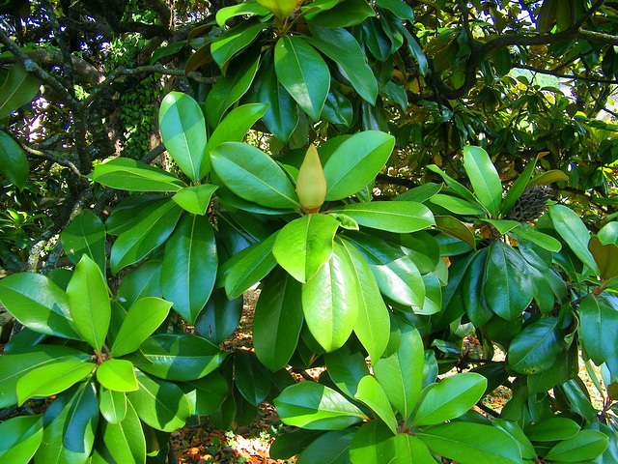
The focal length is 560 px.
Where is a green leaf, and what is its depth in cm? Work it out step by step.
Pixel: (368, 305)
Edge pixels: (349, 242), (379, 359)
Size in pixels = √((379 - 349)² + (359 - 242)²) = 121 px
Physical size ≈ 15.7 cm
Depth = focal length · physical size / size in pixels = 560 · 15.7 / 121 = 72.7 cm
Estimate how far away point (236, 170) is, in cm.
76.0
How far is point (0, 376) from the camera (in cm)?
73.5
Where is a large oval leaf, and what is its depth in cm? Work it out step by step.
Pixel: (189, 266)
Edge pixels: (184, 319), (194, 215)
Size in pixels = √((194 - 184)² + (319 - 215)²) = 104 px
Physical size ≈ 14.8 cm
Depth = focal length · physical size / size in pixels = 560 · 14.8 / 104 = 79.7 cm
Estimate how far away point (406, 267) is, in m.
0.787
